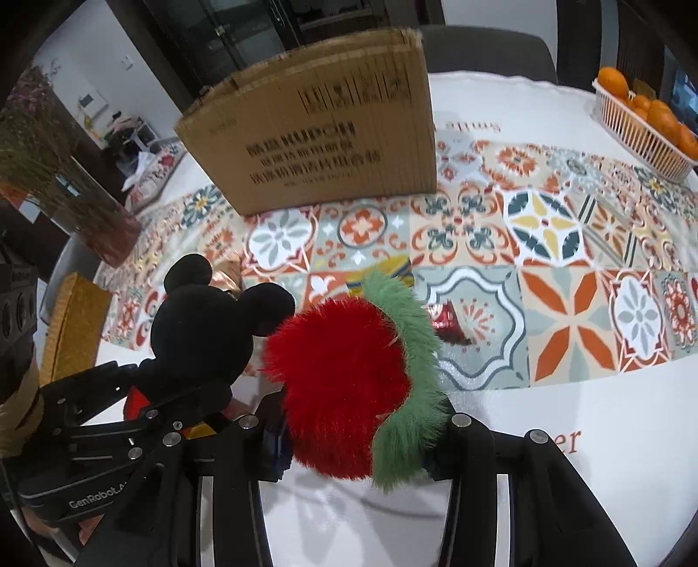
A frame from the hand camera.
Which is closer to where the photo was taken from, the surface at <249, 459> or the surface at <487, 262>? The surface at <249, 459>.
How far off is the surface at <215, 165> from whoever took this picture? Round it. ~0.23m.
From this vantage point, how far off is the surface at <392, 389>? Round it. ~0.08m.
